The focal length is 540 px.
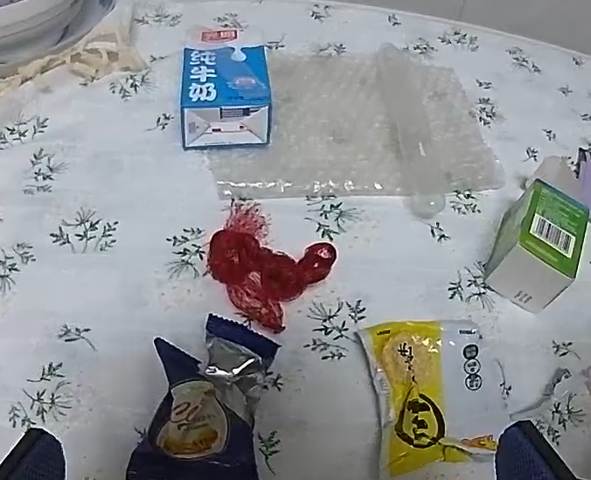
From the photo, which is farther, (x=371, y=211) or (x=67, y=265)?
(x=371, y=211)

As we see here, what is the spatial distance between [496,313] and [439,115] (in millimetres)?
189

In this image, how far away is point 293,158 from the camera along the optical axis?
39.4cm

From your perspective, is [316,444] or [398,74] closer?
[316,444]

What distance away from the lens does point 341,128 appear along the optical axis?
422 millimetres

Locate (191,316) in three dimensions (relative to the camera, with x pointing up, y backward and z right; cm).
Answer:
(-4.5, -31.3, -6.1)

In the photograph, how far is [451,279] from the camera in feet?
1.149

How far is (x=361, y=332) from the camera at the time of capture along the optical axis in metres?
0.307

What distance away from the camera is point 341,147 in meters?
0.408

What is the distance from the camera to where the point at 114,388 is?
0.280 m

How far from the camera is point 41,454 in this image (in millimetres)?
92

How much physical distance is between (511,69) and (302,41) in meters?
0.224

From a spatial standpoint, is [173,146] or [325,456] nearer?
[325,456]

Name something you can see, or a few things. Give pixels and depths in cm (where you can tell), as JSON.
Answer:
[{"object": "red net", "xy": [266, 266]}, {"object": "yellow wrapper", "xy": [424, 396], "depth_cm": 29.2}, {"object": "flowered tablecloth", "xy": [73, 237], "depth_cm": 33.8}, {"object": "dark blue snack wrapper", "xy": [206, 413], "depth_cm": 26.4}, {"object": "blue milk carton", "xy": [225, 98], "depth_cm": 36.5}]

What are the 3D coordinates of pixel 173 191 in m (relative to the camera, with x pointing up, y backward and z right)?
(0.034, -0.369, -0.085)

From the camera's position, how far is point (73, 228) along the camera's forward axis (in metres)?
0.341

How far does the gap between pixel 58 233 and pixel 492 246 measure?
30.4 centimetres

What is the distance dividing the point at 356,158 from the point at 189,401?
0.227 meters
